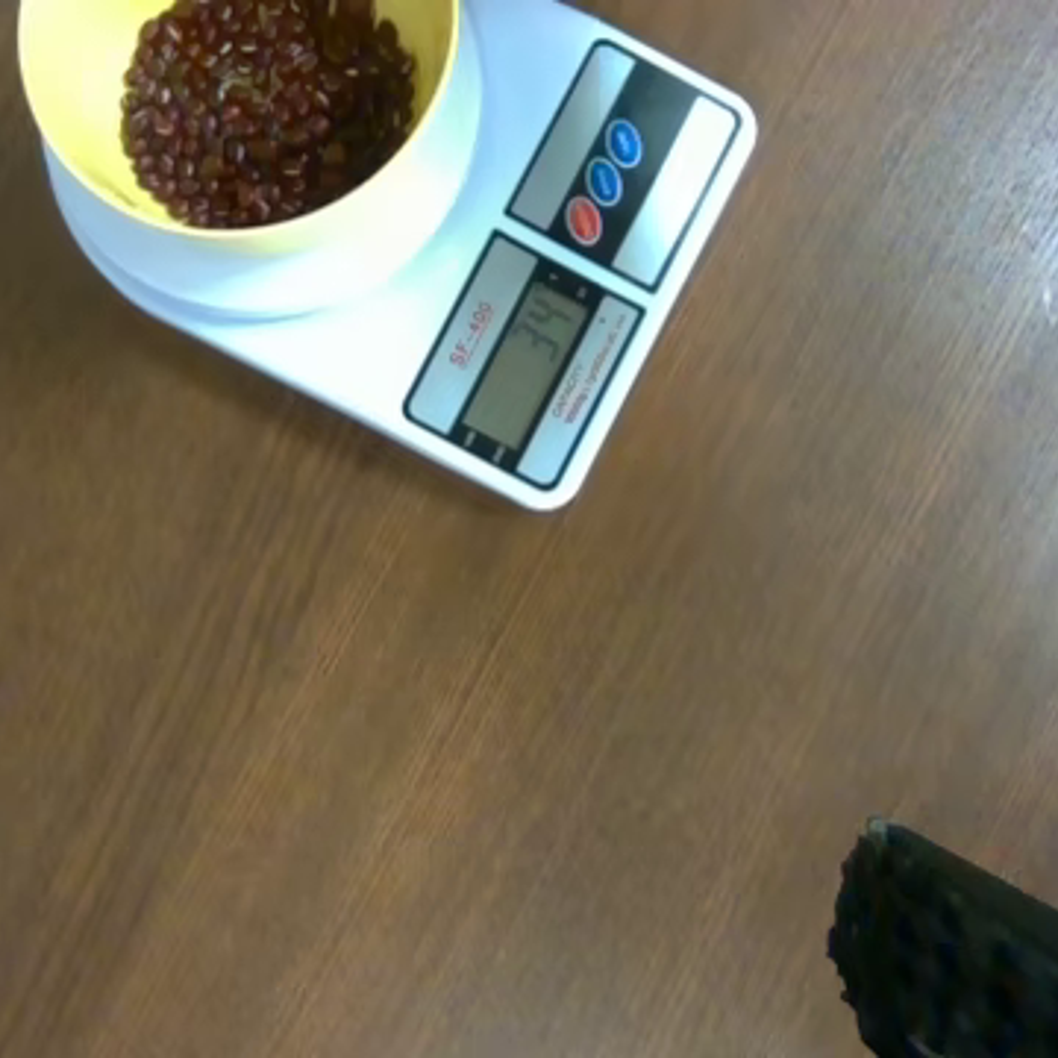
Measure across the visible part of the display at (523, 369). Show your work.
True size ~ 5.2 cm
Edge pixels: (490, 435), (562, 294)
Size in pixels = sqrt((562 - 490)**2 + (435 - 294)**2) = 158 px
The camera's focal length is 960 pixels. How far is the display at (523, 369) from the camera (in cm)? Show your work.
Depth = focal length * true size / size in pixels = 960 * 5.2 / 158 = 31.6 cm
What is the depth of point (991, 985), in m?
0.076
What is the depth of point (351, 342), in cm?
30.6
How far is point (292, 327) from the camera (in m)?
0.307
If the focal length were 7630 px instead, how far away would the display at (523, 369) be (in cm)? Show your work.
Depth = focal length * true size / size in pixels = 7630 * 5.2 / 158 = 251.1 cm
